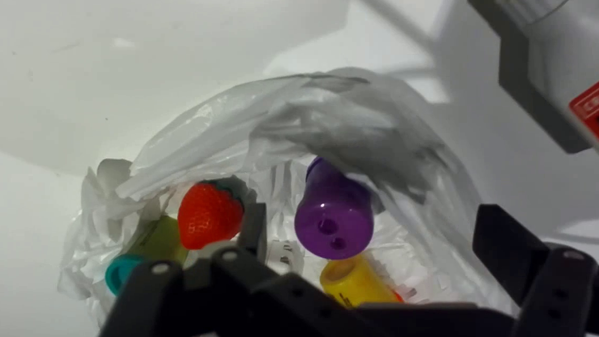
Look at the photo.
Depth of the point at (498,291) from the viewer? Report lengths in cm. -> around 23.5cm
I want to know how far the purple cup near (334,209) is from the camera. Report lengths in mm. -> around 214mm
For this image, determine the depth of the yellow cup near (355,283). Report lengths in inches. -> around 10.7in
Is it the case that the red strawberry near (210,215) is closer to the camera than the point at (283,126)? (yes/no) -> no
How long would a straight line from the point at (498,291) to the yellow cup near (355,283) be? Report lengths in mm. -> around 89mm
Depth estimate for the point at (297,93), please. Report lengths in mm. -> around 197mm
